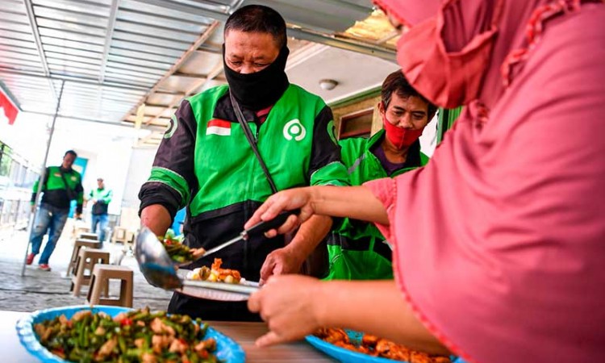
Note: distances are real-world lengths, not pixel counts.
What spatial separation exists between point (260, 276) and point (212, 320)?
0.79 feet

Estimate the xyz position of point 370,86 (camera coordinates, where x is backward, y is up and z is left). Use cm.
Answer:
(-774, 149, -107)

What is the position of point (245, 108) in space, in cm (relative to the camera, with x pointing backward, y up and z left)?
(-204, 30, 24)

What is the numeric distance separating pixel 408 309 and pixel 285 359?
620 millimetres

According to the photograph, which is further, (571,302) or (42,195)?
(42,195)

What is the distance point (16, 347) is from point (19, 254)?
1094 cm

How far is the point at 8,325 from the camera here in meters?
1.30

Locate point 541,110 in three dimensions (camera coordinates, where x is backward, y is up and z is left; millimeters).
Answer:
(-727, 106, -354)

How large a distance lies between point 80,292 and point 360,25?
534 cm

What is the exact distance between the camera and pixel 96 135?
20.8 meters

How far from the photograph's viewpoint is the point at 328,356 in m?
1.43

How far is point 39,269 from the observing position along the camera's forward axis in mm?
8844

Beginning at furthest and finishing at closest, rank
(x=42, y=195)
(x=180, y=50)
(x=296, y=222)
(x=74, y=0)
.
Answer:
(x=42, y=195) > (x=180, y=50) > (x=74, y=0) > (x=296, y=222)

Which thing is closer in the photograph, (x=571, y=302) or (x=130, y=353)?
(x=571, y=302)

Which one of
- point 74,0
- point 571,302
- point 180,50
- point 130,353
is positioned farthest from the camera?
point 180,50

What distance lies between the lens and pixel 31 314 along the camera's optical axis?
3.97 feet

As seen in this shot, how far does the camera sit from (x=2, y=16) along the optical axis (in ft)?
15.0

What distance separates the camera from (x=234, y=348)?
123 cm

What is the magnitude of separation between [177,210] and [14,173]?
11223mm

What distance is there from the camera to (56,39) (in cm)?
512

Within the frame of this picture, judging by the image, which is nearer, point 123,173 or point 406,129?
point 406,129

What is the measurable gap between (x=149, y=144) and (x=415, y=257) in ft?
60.2

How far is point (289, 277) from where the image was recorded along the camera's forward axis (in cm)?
97
